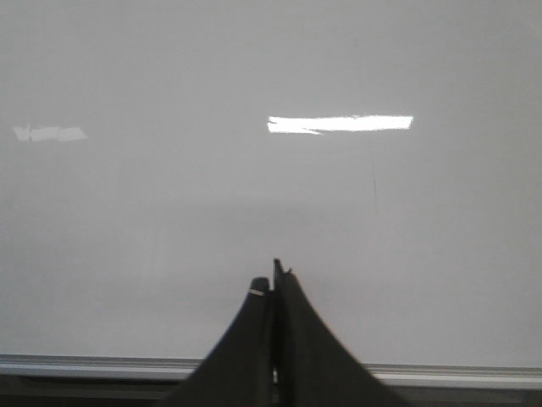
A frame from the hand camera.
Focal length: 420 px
* **fingertips to the whiteboard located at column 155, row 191 along approach axis:** 24.1 cm
* **lateral correction for the whiteboard:** left
